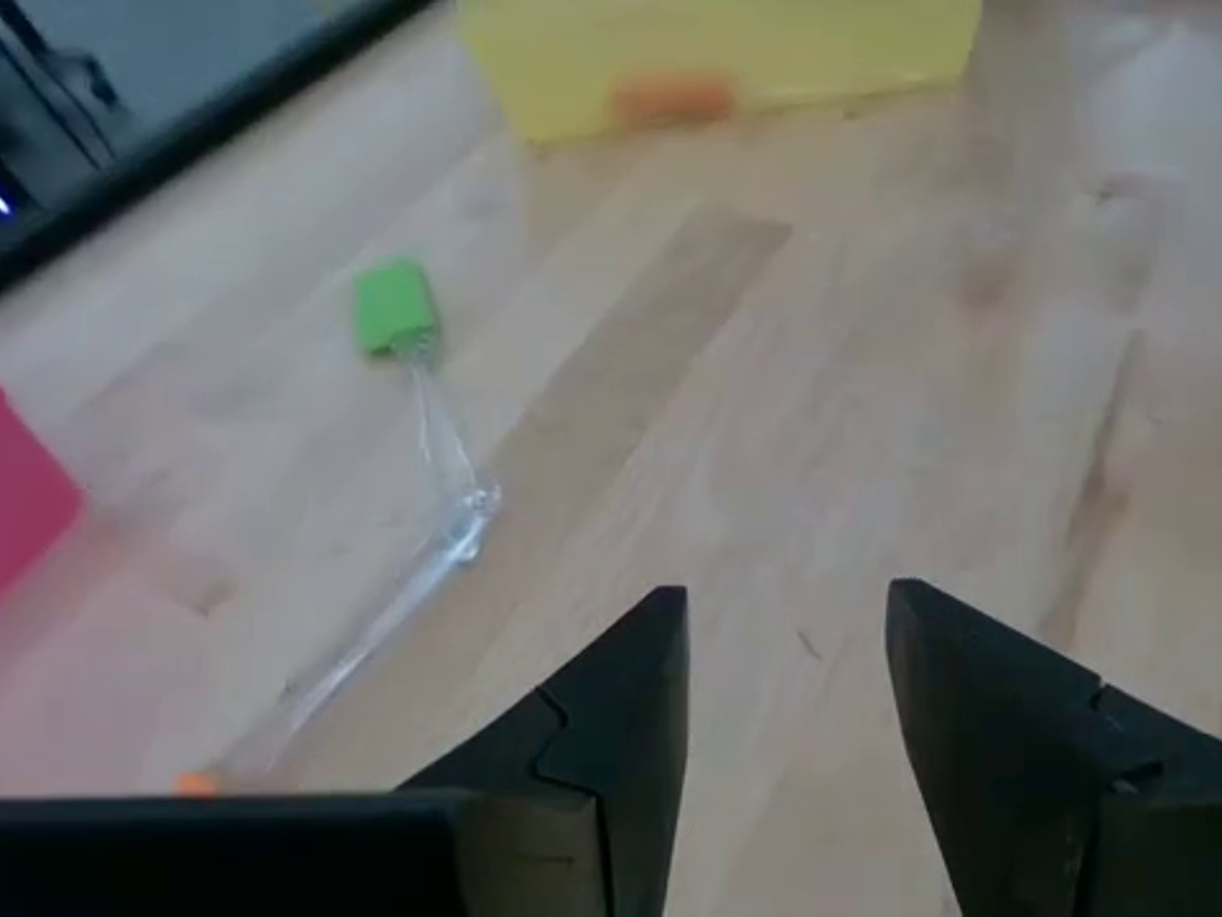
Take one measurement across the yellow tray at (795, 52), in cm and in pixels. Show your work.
Actual size ≈ 23.7 cm
Opposite edges: (484, 71), (961, 71)
Size in pixels = 961 - 484 = 477 px
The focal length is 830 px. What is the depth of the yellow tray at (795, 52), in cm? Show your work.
Distance = focal length * actual size / size in pixels = 830 * 23.7 / 477 = 41.2 cm
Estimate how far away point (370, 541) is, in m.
0.28
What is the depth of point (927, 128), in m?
0.40
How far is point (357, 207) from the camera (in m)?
0.42
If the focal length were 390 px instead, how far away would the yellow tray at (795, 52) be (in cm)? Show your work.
Distance = focal length * actual size / size in pixels = 390 * 23.7 / 477 = 19.4 cm
